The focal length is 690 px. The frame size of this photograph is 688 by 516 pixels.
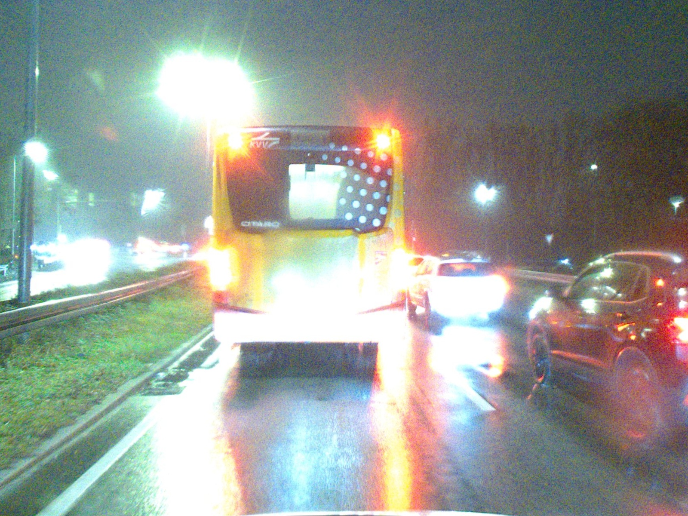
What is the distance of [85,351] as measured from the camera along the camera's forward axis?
9.75 metres

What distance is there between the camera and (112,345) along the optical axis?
10275 mm

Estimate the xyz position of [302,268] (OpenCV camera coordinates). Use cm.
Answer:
(-52, 13, 874)

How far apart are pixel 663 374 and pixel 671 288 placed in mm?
677

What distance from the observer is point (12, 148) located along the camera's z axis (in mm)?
57952

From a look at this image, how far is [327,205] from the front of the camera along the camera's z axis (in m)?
8.76

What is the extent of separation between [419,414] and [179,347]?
17.0 feet

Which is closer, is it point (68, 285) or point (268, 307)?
point (268, 307)

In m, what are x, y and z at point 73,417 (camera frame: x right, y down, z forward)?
(-2.41, 1.35, 6.19)

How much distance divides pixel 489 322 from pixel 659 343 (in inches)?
393

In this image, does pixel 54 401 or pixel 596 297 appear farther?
pixel 596 297

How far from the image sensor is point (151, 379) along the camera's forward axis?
8206 millimetres

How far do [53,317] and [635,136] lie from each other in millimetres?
39963

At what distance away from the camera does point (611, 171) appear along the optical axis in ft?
132

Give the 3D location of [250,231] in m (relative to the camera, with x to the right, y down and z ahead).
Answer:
(-1.22, -0.32, 9.00)

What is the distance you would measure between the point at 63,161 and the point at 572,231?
48231 millimetres

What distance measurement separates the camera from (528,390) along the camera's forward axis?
8.01 m

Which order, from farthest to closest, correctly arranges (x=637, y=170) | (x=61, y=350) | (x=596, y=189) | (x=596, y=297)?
(x=596, y=189)
(x=637, y=170)
(x=61, y=350)
(x=596, y=297)

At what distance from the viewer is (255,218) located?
8.68 meters

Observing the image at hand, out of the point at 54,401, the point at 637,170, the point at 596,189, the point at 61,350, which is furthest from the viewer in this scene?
the point at 596,189

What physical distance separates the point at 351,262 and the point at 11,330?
409 centimetres

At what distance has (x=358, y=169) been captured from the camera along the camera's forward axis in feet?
28.9

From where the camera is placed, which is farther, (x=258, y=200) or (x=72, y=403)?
(x=258, y=200)
